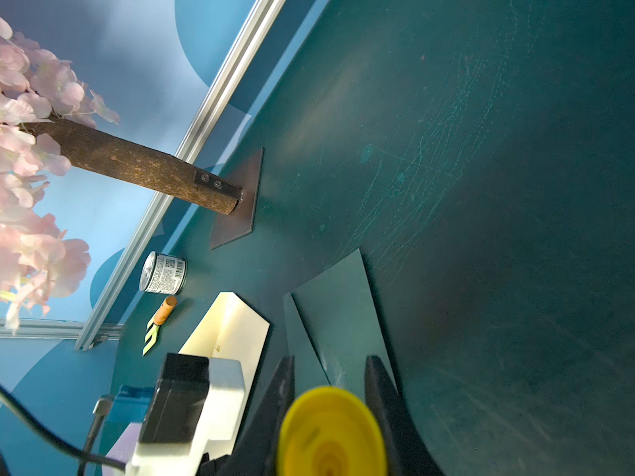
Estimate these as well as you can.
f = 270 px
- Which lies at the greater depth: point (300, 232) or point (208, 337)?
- Point (208, 337).
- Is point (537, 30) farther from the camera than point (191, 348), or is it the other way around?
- Point (191, 348).
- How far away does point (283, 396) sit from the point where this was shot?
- 8.5 cm.
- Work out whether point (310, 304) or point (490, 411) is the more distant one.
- Point (310, 304).
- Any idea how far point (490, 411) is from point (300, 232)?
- 22.6 cm.
